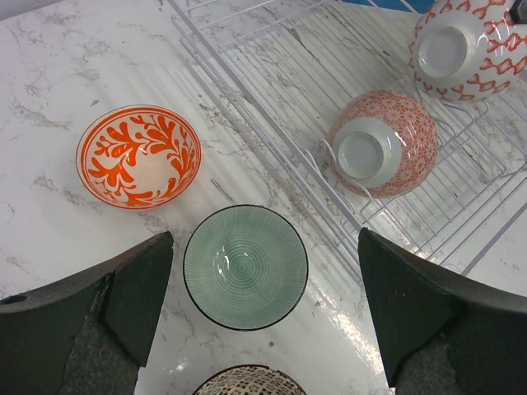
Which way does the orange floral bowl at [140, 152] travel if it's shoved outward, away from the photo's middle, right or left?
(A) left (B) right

A

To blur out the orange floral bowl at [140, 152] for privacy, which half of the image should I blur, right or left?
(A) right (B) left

B

